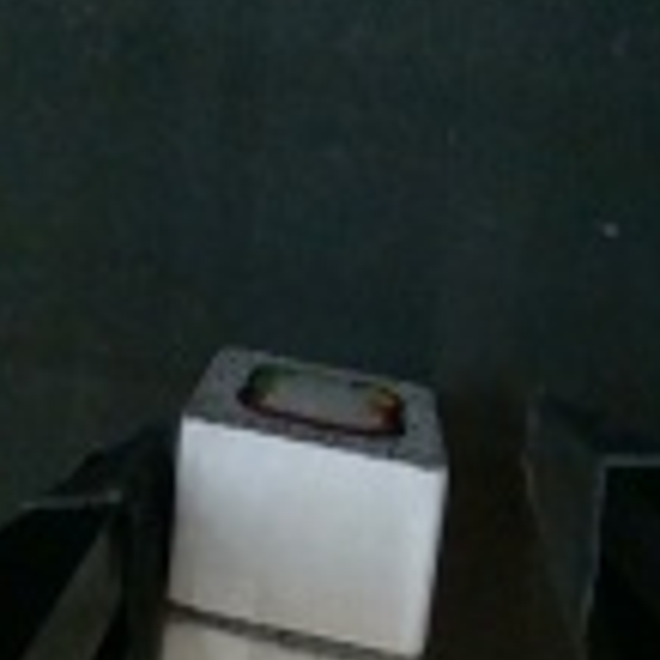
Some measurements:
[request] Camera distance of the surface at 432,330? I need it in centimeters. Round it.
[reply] Approx. 16 centimeters
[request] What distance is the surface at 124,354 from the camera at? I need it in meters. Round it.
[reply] Approx. 0.17 meters
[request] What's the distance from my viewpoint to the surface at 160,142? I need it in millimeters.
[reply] Approx. 160 millimeters
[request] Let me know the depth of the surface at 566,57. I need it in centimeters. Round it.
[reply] Approx. 15 centimeters
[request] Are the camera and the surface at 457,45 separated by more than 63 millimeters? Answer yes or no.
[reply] Yes
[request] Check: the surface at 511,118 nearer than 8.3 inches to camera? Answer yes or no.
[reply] Yes
